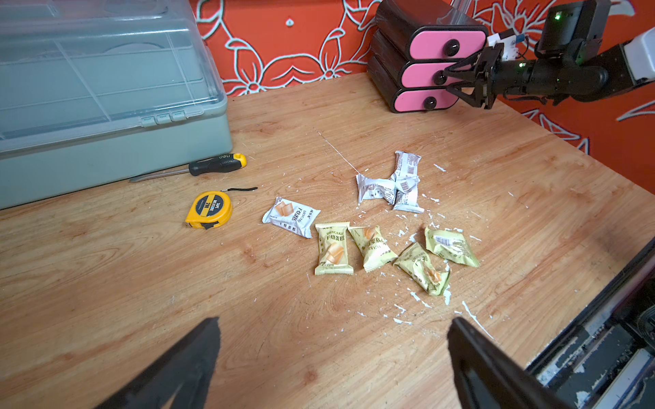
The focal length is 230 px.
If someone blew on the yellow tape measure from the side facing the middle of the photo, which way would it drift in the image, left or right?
left
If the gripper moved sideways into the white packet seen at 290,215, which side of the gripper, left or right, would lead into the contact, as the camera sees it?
left
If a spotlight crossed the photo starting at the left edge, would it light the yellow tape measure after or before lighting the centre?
before
